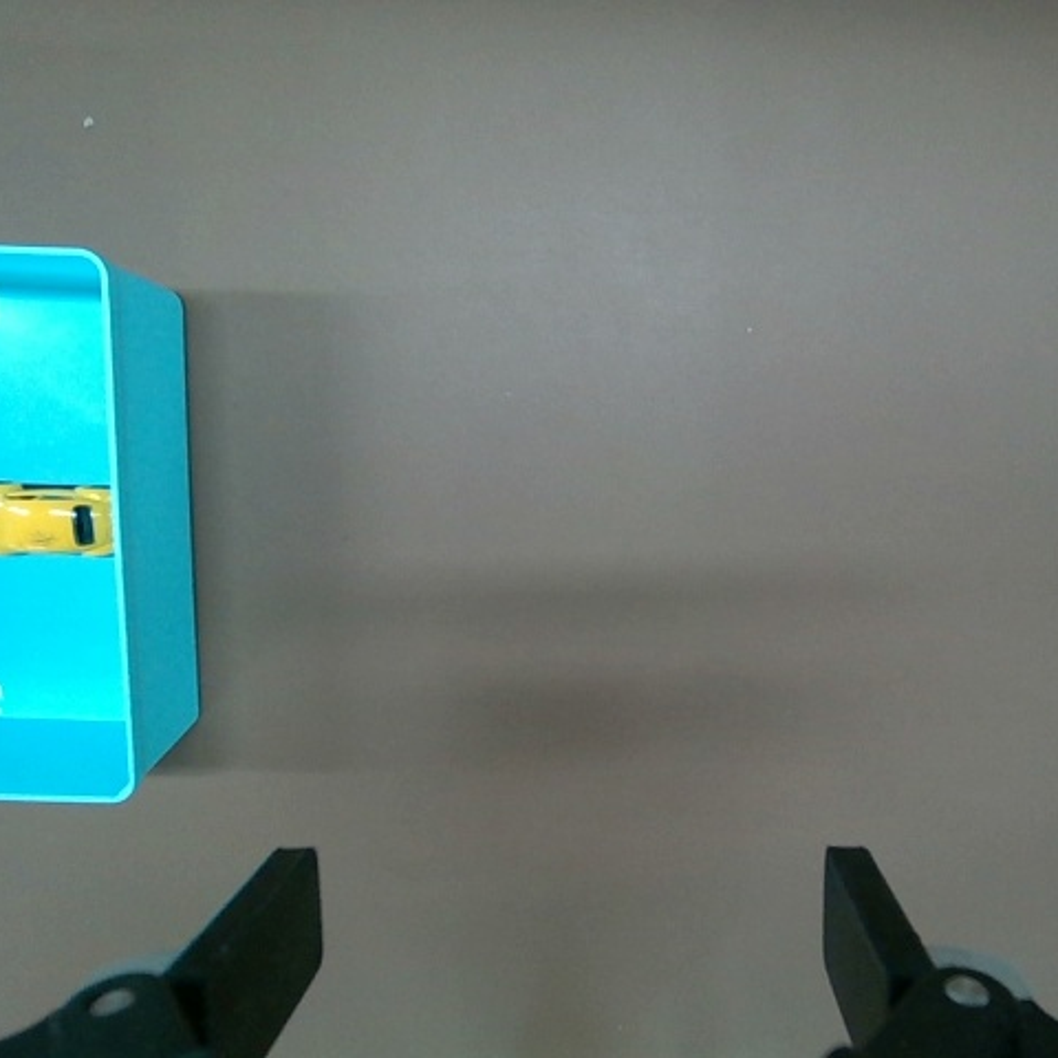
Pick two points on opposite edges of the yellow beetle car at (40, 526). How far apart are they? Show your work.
Real size ≈ 4.6 cm
Edges: (40, 553), (41, 485)
Apparent size = sqrt((41 - 40)^2 + (553 - 485)^2) = 68 px
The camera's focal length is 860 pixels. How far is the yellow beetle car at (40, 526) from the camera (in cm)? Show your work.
Distance from the camera = focal length * real size / apparent size = 860 * 4.6 / 68 = 58.2 cm
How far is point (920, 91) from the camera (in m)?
0.544
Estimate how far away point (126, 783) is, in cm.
51.9
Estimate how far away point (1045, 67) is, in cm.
54.3
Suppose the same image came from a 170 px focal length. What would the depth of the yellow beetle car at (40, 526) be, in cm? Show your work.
Distance from the camera = focal length * real size / apparent size = 170 * 4.6 / 68 = 11.5 cm
